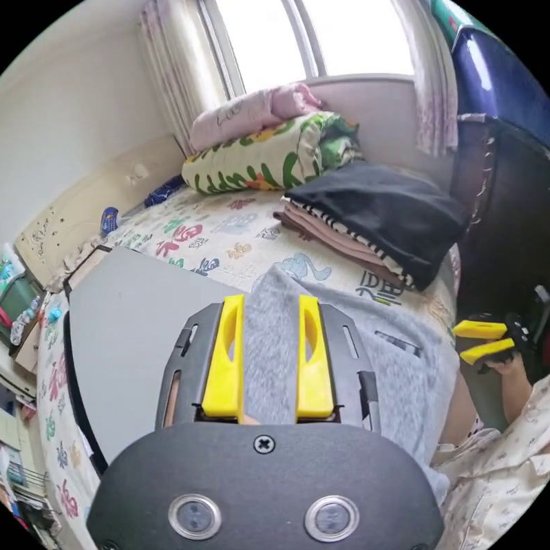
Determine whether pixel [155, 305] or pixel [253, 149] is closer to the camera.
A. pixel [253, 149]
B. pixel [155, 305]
B
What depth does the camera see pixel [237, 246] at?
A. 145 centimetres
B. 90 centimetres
B
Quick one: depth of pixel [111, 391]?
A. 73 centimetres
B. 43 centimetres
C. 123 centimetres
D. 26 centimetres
B
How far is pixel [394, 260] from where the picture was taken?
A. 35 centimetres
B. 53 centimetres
B
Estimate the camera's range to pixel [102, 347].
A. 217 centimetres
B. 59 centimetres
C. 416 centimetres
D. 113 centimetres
B
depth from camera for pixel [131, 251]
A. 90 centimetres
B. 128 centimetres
B
